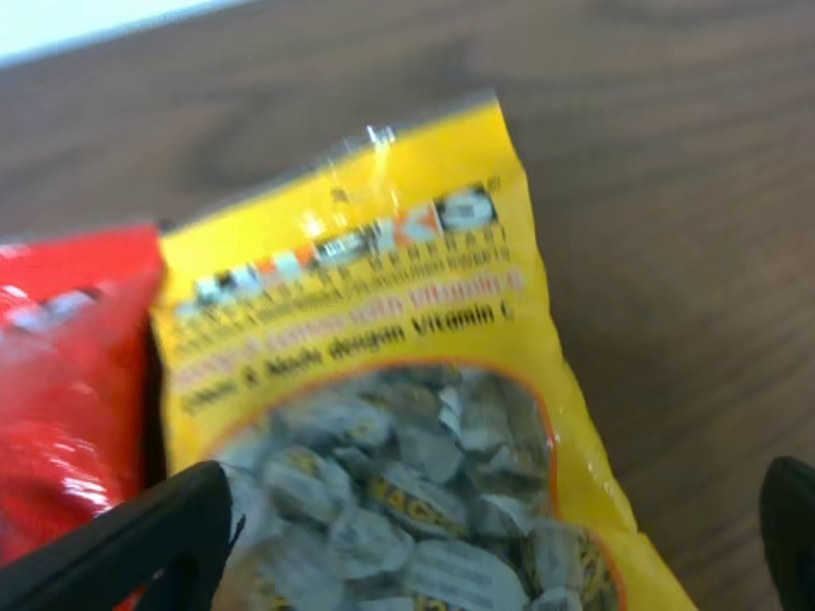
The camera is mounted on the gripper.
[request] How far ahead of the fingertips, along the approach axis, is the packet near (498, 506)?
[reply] 16 millimeters.
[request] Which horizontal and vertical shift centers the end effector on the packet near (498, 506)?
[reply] Right by 2 millimeters / down by 16 millimeters.
